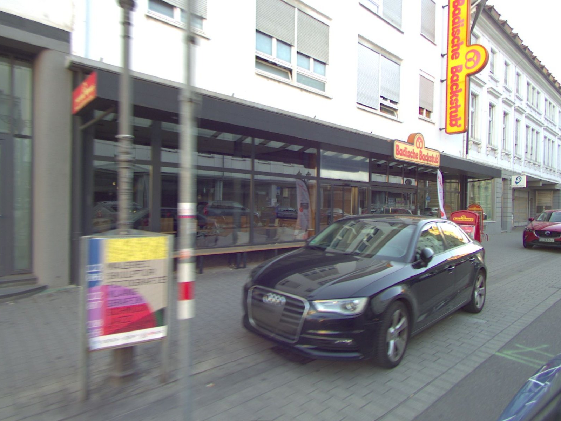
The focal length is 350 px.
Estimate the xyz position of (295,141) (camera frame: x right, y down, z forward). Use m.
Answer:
(0.34, -1.51, 7.95)

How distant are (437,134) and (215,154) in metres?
9.79

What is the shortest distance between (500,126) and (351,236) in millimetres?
19961

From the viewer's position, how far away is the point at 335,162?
10690 mm

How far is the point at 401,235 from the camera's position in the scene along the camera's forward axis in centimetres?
543

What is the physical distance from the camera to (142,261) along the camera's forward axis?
6.78 metres

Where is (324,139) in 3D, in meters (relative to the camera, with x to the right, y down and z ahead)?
(0.97, -1.52, 7.80)

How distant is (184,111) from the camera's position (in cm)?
203

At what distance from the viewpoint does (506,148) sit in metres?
21.5

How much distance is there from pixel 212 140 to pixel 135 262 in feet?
14.4

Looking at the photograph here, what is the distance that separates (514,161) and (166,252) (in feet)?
78.0

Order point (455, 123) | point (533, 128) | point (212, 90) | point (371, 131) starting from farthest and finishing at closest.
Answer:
1. point (533, 128)
2. point (455, 123)
3. point (371, 131)
4. point (212, 90)

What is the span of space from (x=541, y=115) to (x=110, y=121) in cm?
3122

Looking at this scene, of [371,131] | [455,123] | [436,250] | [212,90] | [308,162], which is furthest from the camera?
[455,123]

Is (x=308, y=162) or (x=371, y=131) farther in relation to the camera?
(x=371, y=131)

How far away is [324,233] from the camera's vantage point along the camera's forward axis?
4988mm

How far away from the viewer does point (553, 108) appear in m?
30.7

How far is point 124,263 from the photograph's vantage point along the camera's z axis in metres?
6.52

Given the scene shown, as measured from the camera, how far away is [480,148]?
18869mm

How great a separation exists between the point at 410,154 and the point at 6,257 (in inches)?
392

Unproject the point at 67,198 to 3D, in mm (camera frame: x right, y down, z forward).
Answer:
(-3551, -196, 5604)

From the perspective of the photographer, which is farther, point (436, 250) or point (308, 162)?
point (308, 162)

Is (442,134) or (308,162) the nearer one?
(308,162)
